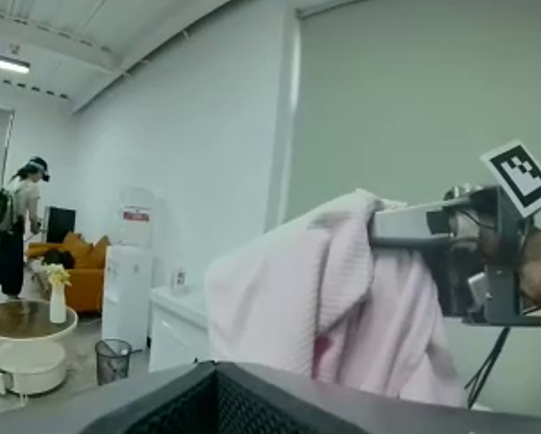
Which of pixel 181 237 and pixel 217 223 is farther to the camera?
pixel 181 237

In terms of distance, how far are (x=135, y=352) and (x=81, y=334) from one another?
58.8cm

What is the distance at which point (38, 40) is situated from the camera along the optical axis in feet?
6.295

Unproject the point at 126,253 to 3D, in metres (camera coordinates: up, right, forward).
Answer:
(-0.278, -1.089, 1.855)

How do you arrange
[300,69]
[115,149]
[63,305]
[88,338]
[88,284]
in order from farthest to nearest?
[115,149]
[88,284]
[88,338]
[300,69]
[63,305]

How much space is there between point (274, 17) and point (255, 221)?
1366mm

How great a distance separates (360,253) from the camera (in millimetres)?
208

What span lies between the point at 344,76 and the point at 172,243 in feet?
5.352

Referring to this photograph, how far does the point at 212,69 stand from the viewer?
1.927 metres

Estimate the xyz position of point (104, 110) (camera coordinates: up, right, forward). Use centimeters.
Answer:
(154.9, -225.2, 321.6)

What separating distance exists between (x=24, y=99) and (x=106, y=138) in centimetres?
222.7

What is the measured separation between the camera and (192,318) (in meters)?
1.007

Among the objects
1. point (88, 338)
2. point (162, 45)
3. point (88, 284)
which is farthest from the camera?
point (162, 45)

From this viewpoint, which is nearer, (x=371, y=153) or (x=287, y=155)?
(x=371, y=153)

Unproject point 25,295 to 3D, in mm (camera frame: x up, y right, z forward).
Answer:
(-934, -2894, 2351)

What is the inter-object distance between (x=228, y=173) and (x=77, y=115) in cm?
422.7

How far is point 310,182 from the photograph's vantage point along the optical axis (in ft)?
5.162

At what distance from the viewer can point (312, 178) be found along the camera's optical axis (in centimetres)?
156.8

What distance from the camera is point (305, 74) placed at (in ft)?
5.419

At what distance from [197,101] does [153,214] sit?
0.978m

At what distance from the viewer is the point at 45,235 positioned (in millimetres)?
3251

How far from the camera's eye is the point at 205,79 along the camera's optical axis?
77.06 inches

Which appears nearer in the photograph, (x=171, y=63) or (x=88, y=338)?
(x=88, y=338)
